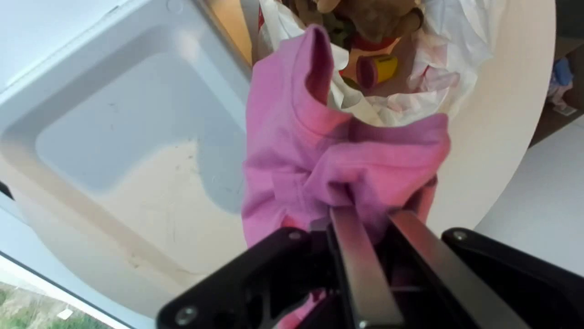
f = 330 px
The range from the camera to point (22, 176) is 338 millimetres.
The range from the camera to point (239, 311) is 82 millimetres.
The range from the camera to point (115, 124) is 347 millimetres.
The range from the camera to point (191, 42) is 324 millimetres.
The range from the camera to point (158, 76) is 336 millimetres.
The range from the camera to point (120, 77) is 328 millimetres.
